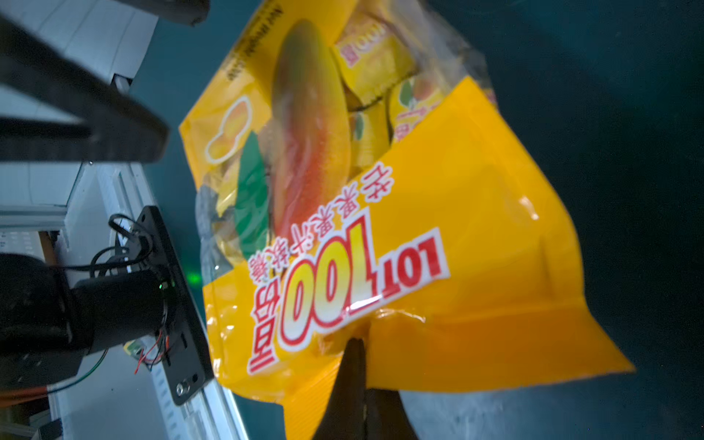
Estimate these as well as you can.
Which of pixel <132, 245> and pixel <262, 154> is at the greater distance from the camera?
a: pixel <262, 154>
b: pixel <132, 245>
b: pixel <132, 245>

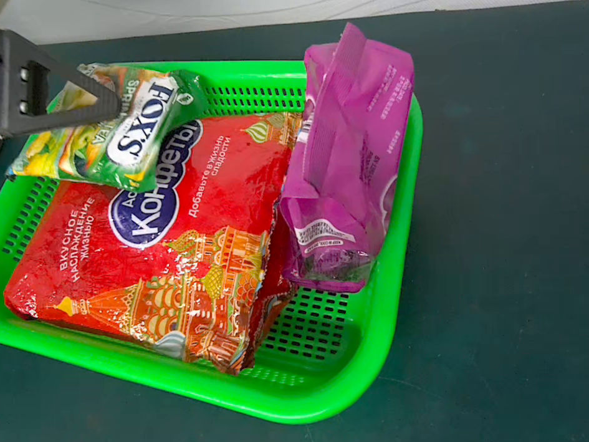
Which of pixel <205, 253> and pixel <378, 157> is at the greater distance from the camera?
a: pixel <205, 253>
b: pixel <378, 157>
a: pixel <205, 253>

